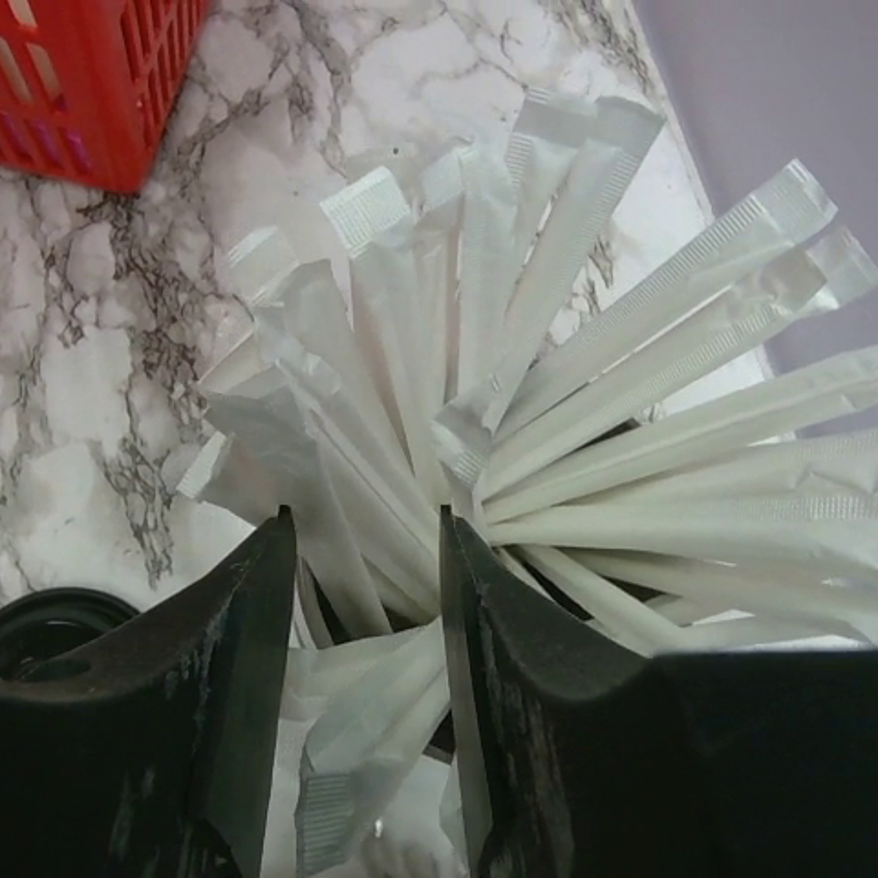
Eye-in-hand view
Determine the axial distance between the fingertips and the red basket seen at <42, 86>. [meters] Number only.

0.213

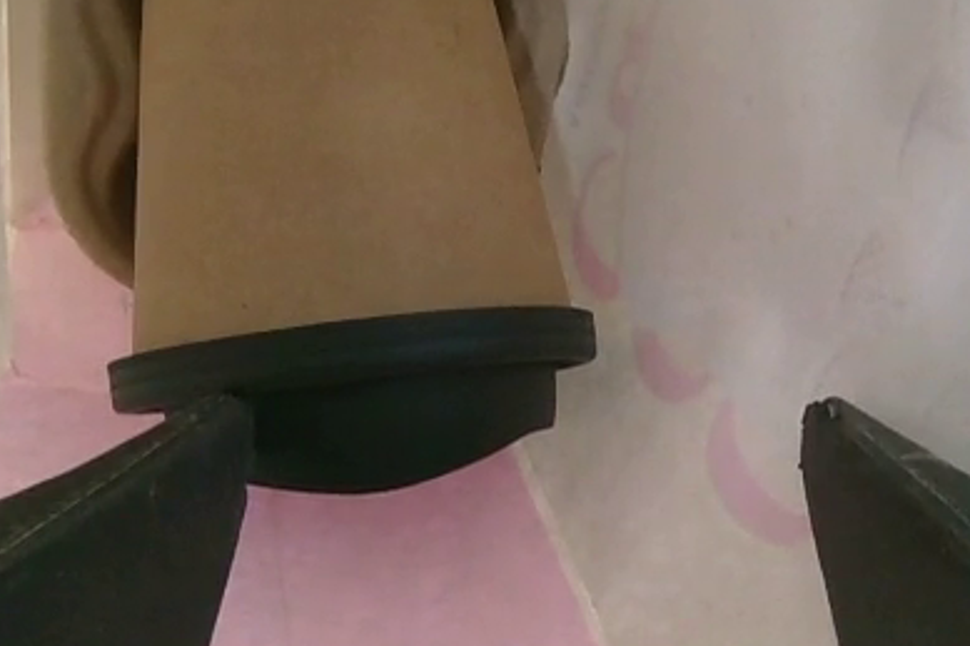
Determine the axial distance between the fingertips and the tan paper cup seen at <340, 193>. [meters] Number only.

0.025

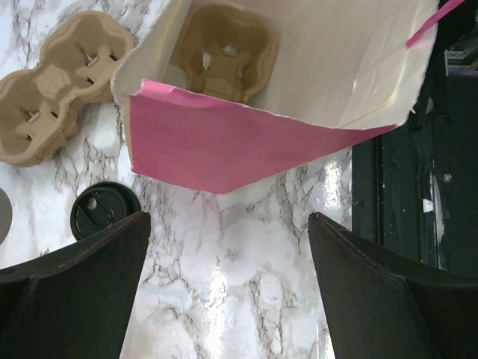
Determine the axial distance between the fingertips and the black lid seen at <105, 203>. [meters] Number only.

0.130

